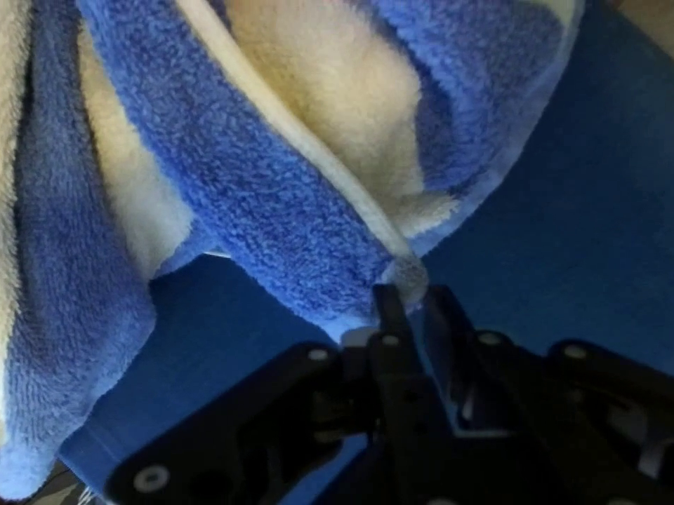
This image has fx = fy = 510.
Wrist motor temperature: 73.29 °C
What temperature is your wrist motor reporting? 73.29 °C
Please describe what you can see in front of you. A fluffy cloth with blue and cream areas hangs in folds across the upper and left parts of the view. My dark gripper reaches up from the bottom, with its tips at a corner of the cloth. Behind them is a plain dark blue surface.
Give me the range from the camera to the towel @ column 288, row 189. Report lengths in cm. 15.7
what depth is the point at column 657, row 196 at
Report lengths in cm. 20.9
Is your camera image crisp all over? No, it looks somewhat soft, and the dark gripper parts show little detail.
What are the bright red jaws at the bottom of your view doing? The jaws are black, not red; they're at the fabric's corner.
